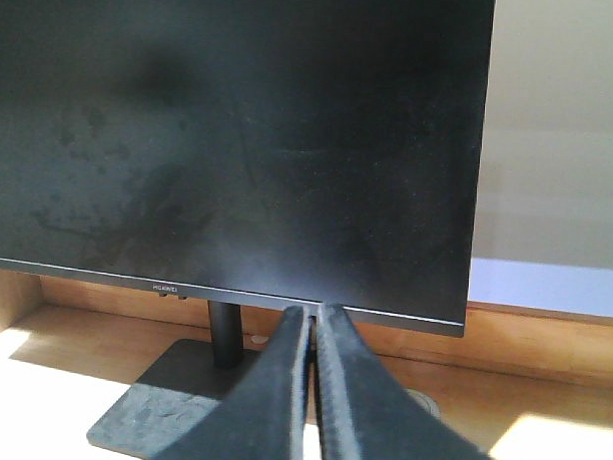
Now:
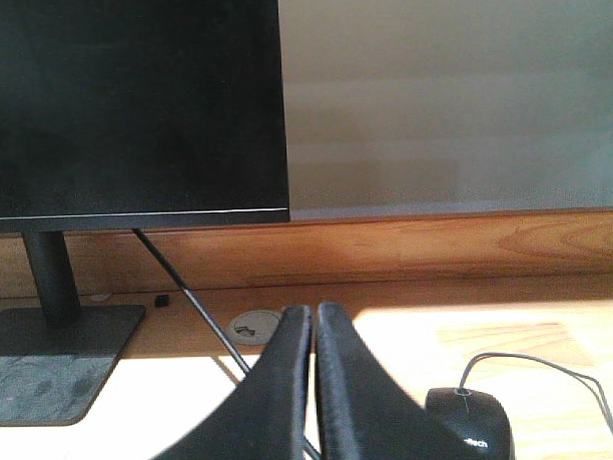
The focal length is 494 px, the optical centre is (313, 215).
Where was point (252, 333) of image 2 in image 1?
hidden
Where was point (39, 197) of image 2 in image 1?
[230, 274]
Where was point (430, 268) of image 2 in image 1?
[607, 376]
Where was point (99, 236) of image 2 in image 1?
hidden
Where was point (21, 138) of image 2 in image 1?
[223, 223]
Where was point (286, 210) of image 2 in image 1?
[461, 326]
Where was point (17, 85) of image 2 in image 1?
[227, 178]
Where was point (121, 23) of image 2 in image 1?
[324, 134]
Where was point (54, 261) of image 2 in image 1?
[229, 310]
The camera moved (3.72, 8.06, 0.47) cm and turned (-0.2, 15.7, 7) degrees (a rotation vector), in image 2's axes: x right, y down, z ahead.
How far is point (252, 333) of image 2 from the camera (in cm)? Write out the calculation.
Match in image 1: hidden, so can't triangulate
Depth by eye: about 53.0 cm
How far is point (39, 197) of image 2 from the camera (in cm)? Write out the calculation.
Match in image 1: (230, 274)
Lens distortion: small
Without the rotation = (230, 274) rotated by (0.2, -15.7, -7) degrees = (89, 297)
Disparity in y = 297 - 197 = 100 px
Pixels from centre = 297 - 215 = 82 px
Depth = (focal length * move down - pixels from centre * move ahead) / disparity = (494 * 8.06 - 82 * 0.47) / 100 = (3981.64 - 38.54) / 100 = 3943.1 / 100 = 39.4 cm
